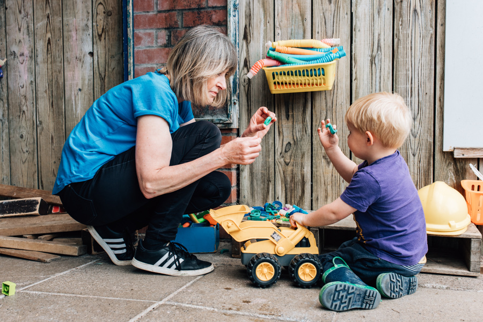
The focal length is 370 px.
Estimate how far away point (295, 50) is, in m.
2.211
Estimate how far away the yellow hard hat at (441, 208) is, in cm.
187.0
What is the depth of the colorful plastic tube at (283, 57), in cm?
220.9
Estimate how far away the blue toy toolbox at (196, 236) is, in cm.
223.0
